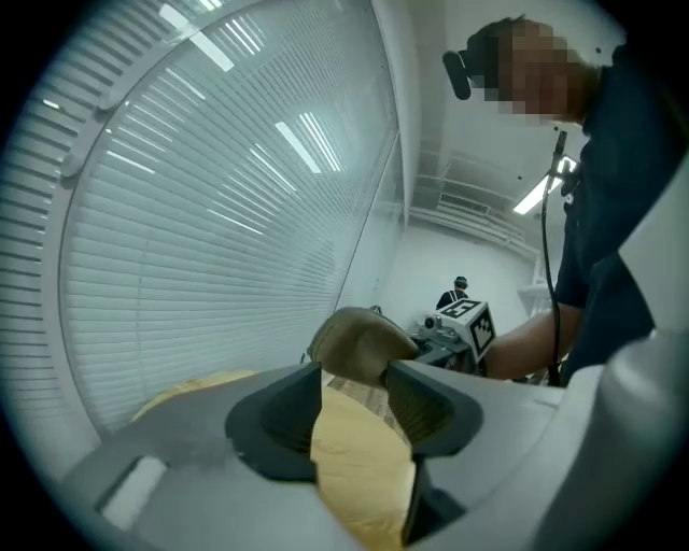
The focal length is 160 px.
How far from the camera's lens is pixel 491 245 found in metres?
2.826

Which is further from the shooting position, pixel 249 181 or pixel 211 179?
pixel 249 181

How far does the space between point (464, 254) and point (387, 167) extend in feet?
9.284

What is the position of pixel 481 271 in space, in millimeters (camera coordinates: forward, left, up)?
(2862, -2746, 156)

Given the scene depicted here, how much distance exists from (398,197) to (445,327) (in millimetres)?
2050

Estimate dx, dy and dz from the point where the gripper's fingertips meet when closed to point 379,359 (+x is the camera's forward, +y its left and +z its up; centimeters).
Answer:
(6.6, -2.6, -4.1)

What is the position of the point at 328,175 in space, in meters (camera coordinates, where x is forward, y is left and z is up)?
(0.598, 0.087, 0.424)

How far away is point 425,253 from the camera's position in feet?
10.592

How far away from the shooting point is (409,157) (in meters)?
1.691

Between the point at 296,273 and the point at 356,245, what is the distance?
614 mm

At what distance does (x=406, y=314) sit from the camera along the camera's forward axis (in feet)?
10.609

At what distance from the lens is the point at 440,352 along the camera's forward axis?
182 mm

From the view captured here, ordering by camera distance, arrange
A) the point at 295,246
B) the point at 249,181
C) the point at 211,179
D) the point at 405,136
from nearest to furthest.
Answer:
the point at 211,179
the point at 249,181
the point at 295,246
the point at 405,136

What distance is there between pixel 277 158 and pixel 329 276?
0.630 metres

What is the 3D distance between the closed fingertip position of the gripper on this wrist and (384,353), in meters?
0.082

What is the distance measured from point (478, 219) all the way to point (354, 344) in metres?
3.560

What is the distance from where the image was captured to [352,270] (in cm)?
121.4

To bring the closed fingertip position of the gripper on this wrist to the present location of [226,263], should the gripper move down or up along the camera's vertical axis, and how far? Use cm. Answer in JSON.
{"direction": "up", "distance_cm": 9.4}

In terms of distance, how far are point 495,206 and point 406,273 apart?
2.290 m

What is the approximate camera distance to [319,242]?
2.318 feet

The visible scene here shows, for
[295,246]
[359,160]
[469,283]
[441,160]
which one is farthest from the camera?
[469,283]

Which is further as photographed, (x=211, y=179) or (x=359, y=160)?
(x=359, y=160)

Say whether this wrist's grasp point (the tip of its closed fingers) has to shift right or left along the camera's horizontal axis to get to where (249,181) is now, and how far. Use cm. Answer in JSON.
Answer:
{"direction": "left", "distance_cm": 25.6}

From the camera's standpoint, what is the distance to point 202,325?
1.054 ft

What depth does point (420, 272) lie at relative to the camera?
3224mm

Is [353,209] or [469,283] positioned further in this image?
[469,283]

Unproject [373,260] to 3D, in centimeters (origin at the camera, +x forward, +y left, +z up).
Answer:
(167.8, -23.8, 19.0)
